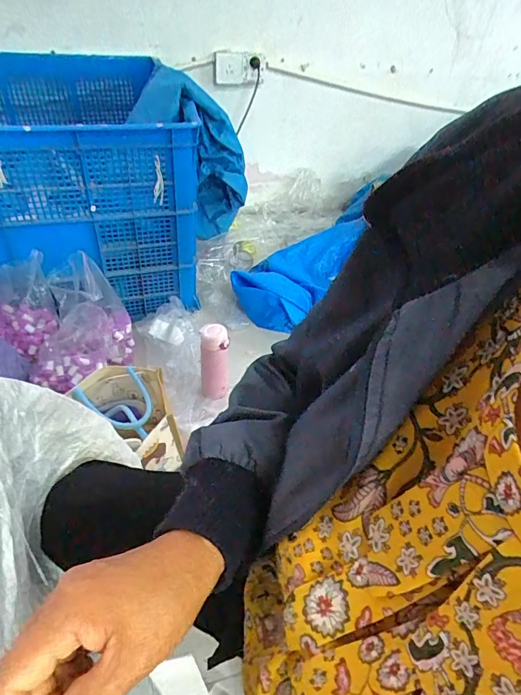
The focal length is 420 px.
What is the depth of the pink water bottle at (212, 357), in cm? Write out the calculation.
Edges: (214, 323), (214, 400)
Physical size ≈ 18.8 cm
Size in the image = 400 − 323 = 77 px
Depth = focal length × physical size / size in the image = 420 × 18.8 / 77 = 102.5 cm
